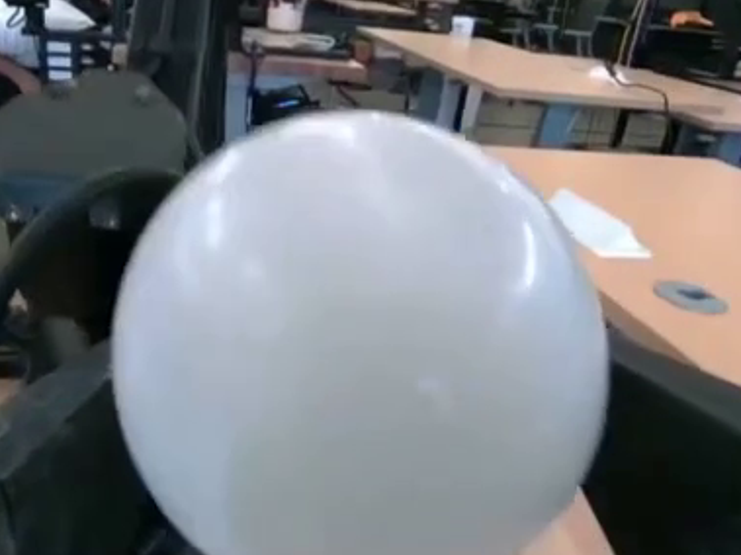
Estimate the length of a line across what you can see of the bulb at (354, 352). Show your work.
Actual size ~ 6.2 cm
Edge pixels: (114, 352), (605, 352)
Apparent size = 605 - 114 = 491 px
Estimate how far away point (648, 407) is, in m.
0.077
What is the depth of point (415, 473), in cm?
7.2
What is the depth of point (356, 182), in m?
0.076
